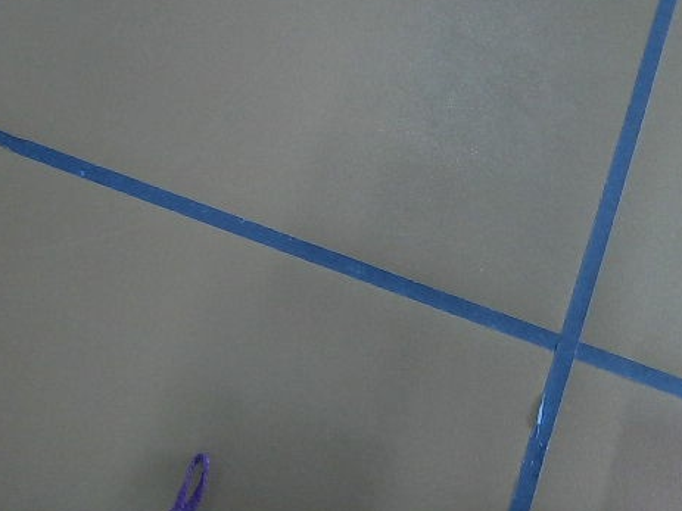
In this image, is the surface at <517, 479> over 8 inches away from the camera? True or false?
true
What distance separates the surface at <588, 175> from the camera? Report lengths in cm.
39.0 centimeters.
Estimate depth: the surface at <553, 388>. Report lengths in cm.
It's about 36.6 centimeters away.
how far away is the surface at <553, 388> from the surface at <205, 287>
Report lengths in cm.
Roughly 19.5 centimeters.
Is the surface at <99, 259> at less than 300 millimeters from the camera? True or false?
false
